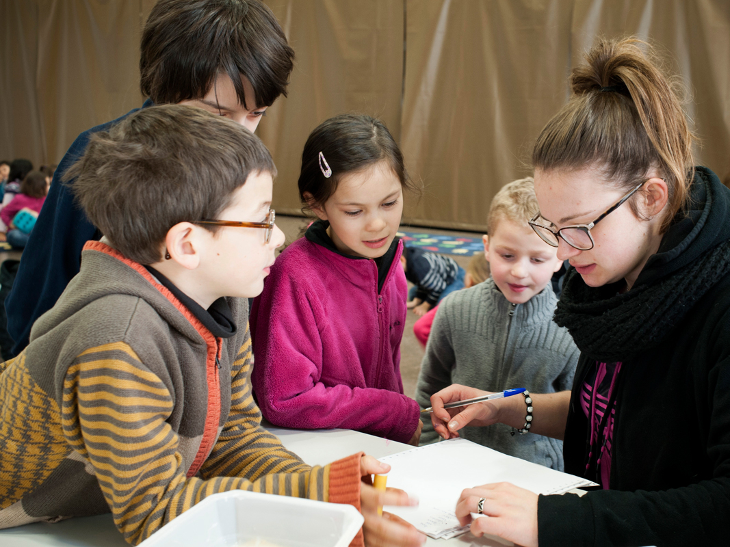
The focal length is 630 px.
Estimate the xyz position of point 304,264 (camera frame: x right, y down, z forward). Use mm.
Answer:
(-146, -21, 1513)

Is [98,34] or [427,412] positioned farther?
[98,34]

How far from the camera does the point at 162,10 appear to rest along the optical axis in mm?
1370

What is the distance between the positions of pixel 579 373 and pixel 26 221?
6.10 m

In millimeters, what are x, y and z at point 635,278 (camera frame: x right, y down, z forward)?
(475, 9, 1104)

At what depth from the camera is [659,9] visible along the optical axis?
223 inches

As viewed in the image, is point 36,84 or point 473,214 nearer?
point 473,214

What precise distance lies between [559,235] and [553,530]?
47 cm

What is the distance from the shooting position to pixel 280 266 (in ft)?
4.93

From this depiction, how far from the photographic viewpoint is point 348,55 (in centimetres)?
709

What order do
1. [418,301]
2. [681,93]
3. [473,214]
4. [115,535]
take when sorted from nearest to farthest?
[115,535], [681,93], [418,301], [473,214]

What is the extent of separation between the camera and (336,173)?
1.53 m

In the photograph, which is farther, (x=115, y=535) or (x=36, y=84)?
(x=36, y=84)

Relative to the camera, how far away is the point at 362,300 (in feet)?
5.16

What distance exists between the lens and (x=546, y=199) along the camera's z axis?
42.3 inches

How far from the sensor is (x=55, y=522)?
0.96 metres

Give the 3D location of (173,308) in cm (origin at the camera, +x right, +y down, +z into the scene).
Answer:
(-27, 5, 90)

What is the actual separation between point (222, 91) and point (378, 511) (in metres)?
0.90

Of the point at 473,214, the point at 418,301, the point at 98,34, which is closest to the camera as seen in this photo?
the point at 418,301

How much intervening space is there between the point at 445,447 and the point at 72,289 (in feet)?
2.35

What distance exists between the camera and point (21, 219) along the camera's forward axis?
20.0 ft

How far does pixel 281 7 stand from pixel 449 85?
2.29 meters

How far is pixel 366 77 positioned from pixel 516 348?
5.91 metres
